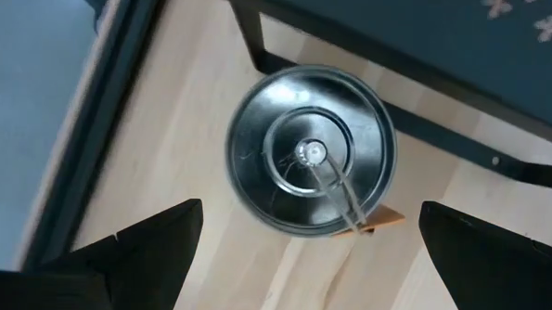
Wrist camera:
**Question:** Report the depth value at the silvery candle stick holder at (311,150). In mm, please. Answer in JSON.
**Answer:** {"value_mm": 129}

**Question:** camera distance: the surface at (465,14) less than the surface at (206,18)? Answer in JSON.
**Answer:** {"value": true}

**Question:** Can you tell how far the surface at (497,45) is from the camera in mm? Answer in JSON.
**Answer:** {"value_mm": 82}

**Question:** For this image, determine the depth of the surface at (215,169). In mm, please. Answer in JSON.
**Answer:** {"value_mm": 219}

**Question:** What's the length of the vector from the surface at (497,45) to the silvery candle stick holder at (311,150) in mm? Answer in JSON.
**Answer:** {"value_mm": 72}

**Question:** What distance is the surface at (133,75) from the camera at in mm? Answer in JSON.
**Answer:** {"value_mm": 213}

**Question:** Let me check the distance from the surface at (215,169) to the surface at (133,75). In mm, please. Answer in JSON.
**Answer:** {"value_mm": 87}

